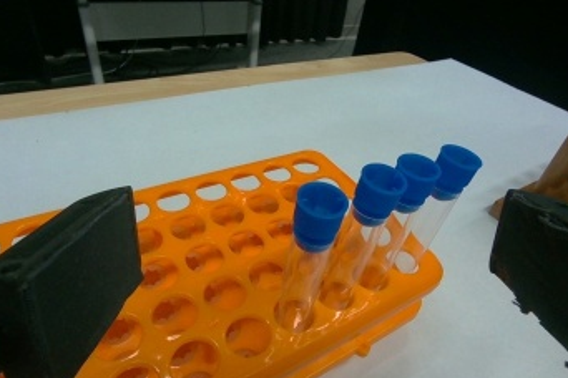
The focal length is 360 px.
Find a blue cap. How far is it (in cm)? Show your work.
Location: (321, 203)
Edges: (321, 183), (321, 251)
Size in the image = 251 - 183 = 68 px
Physical size: about 2.2 cm
Distance from the camera = focal length * physical size / size in the image = 360 * 2.2 / 68 = 11.6 cm
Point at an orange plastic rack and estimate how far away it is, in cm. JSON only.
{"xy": [196, 334], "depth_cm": 14.4}
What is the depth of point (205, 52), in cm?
215.4
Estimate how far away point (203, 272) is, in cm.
16.7
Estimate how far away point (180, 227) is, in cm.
19.1
